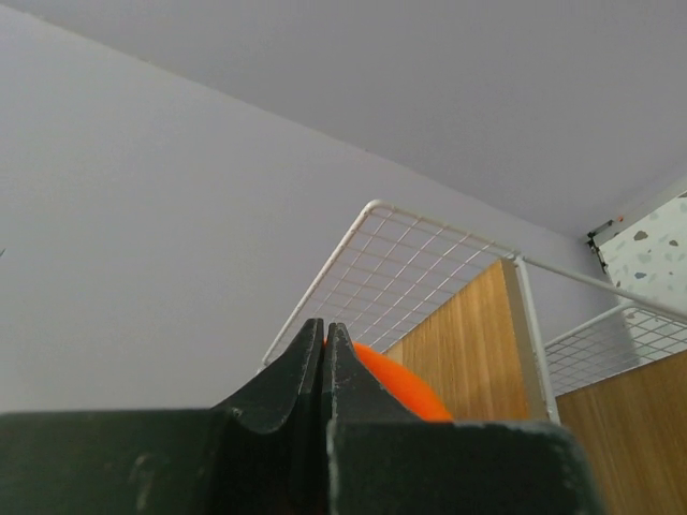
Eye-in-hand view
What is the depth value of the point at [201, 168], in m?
About 0.454 meters.
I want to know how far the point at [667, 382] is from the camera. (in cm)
Close to 25.9 centimeters.
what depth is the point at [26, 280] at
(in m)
Estimated at 0.335 meters.
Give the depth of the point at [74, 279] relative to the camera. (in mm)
351 millimeters or so.
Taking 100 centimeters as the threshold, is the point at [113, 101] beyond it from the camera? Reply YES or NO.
NO.
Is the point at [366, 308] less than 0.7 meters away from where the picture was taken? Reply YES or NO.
YES.
